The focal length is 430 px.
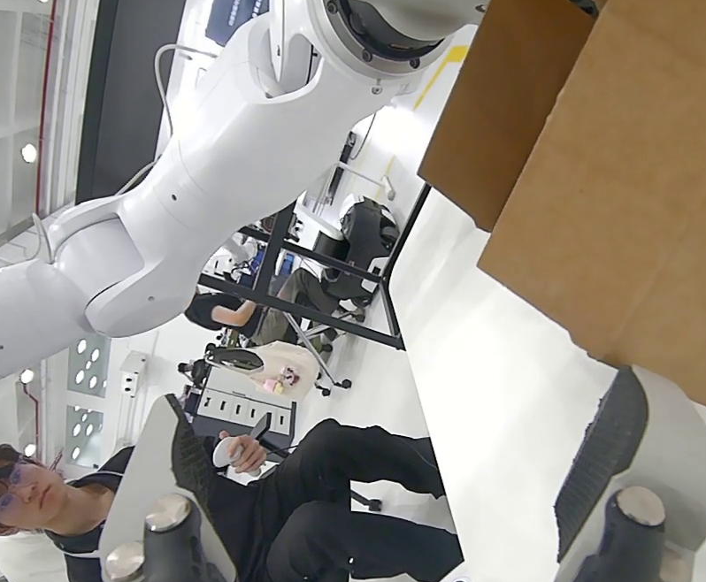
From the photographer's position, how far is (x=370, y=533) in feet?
2.67

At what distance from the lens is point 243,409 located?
257.1 cm

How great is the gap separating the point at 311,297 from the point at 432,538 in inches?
59.46

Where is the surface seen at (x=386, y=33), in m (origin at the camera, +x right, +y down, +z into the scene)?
(0.014, -0.117, 0.213)

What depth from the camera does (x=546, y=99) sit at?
124mm

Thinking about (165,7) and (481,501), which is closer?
(481,501)

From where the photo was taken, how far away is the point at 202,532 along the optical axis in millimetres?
79

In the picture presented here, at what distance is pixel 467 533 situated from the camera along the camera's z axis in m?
0.23

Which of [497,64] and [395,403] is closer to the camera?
[497,64]

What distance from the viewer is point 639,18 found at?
8.4cm

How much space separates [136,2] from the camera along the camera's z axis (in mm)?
751

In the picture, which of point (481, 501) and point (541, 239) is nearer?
point (541, 239)

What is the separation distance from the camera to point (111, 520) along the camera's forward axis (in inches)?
3.33

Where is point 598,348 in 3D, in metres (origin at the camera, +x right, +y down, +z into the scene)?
(0.060, 0.015, 0.100)

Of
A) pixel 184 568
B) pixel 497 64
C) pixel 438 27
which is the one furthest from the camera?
pixel 438 27

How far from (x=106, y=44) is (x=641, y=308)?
84.1 centimetres

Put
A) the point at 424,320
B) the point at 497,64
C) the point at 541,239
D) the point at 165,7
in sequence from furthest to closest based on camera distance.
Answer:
the point at 165,7 > the point at 424,320 > the point at 497,64 > the point at 541,239

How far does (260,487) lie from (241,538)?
0.13m

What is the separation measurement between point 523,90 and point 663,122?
46 mm

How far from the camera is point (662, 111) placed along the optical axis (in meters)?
0.09

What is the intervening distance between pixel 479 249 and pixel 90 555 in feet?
3.15

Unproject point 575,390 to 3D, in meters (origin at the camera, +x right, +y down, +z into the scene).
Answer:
(0.107, 0.050, 0.196)

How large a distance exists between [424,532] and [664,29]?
3.101 ft
